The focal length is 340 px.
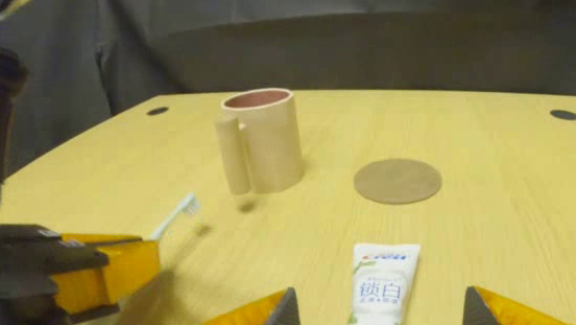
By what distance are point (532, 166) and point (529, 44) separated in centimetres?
38.0

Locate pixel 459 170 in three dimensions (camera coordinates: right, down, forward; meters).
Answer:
(0.184, 0.012, 0.327)

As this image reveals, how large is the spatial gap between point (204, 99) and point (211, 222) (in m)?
0.55

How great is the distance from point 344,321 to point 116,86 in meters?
1.16

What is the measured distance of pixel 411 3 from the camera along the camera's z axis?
1.827 ft

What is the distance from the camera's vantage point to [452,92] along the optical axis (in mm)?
603

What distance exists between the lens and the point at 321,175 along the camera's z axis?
1.222 feet

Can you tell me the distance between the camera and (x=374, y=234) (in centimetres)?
26.2

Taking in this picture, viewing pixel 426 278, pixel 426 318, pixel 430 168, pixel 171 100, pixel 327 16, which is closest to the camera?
pixel 426 318

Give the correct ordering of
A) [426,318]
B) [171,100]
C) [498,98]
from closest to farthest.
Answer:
1. [426,318]
2. [498,98]
3. [171,100]

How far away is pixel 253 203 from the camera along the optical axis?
0.34m

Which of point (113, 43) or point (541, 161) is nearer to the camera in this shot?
point (541, 161)

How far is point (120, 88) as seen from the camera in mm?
1043

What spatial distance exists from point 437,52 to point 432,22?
0.238 ft

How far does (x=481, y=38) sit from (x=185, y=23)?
0.73 meters

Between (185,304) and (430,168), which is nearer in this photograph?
(185,304)

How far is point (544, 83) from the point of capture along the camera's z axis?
20.06 inches

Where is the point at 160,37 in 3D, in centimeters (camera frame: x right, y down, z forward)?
(-39.5, -38.7, 85.6)

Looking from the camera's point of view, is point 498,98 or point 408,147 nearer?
point 408,147

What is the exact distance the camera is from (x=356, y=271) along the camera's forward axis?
0.21m

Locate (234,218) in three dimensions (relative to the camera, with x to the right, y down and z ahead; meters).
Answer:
(-0.054, 0.061, 0.318)

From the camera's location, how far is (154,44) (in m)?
0.87

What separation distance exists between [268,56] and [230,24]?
14.1 cm
